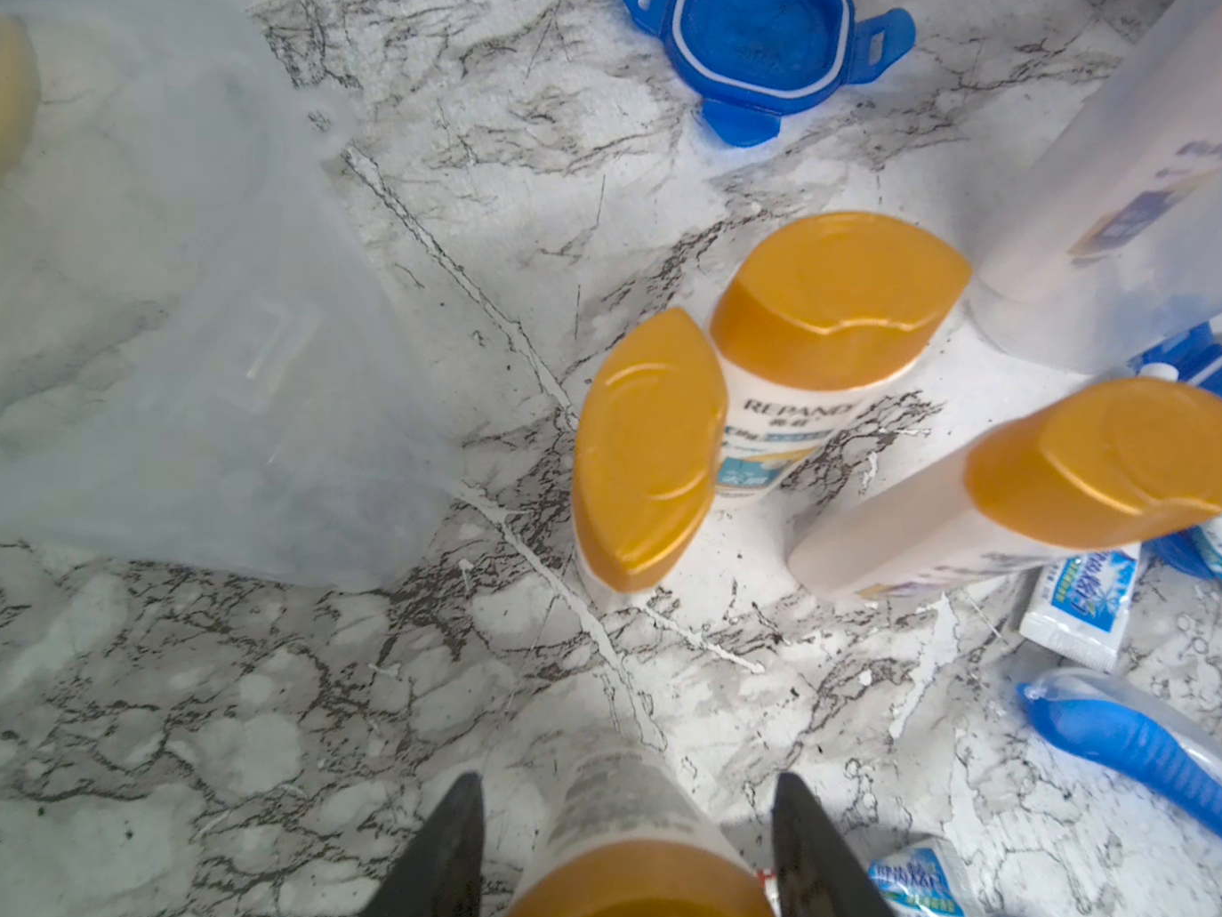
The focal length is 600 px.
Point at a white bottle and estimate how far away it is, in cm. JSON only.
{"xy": [1137, 459], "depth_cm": 9.1}
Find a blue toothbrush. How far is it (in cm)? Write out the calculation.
Location: (1095, 718)
Opposite edges: (1182, 808), (1219, 744)
Size in the image = √((1219 − 1182)² + (808 − 744)²) = 74 px
True size ≈ 2.2 cm
Distance = focal length × true size ÷ size in the image = 600 × 2.2 ÷ 74 = 17.8 cm
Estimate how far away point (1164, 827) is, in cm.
18.6
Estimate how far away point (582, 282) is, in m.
0.22
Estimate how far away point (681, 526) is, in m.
0.09
